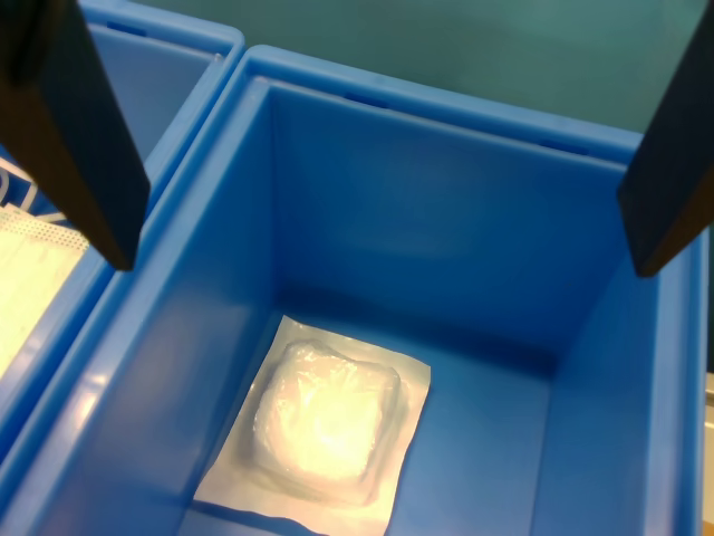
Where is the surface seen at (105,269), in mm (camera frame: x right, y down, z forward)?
(-69, 1, 189)

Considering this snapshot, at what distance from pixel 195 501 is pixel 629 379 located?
0.562ft

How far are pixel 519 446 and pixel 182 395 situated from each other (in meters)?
0.153

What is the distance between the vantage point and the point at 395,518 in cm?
28.0

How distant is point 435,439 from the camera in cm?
30.4

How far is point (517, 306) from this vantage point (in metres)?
0.302

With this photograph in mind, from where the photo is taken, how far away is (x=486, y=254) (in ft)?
0.921

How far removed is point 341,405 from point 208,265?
0.082 m

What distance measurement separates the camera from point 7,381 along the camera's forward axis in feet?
0.551

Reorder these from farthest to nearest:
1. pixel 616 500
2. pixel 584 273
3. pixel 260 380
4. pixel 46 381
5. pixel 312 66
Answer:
1. pixel 260 380
2. pixel 584 273
3. pixel 312 66
4. pixel 616 500
5. pixel 46 381

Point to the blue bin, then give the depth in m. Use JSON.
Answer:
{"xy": [424, 211], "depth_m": 0.270}

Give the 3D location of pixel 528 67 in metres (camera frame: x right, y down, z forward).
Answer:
(0.096, -0.114, 0.397)

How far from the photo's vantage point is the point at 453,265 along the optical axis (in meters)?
0.291

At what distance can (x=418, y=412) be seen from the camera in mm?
307

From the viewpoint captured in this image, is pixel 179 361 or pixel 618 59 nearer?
pixel 179 361

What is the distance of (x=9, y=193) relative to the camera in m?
0.342

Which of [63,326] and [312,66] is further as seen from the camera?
[312,66]

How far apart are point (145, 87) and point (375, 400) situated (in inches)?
5.99

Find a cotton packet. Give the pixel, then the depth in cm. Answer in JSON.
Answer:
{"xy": [329, 418], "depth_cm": 26.6}
